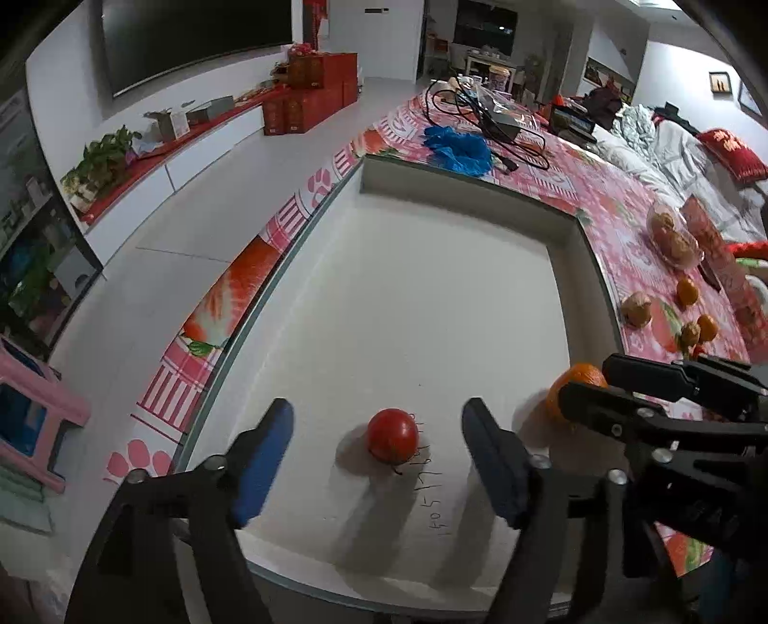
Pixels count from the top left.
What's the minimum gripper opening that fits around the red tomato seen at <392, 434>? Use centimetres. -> 2.4
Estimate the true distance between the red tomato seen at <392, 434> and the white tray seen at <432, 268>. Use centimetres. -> 12.7
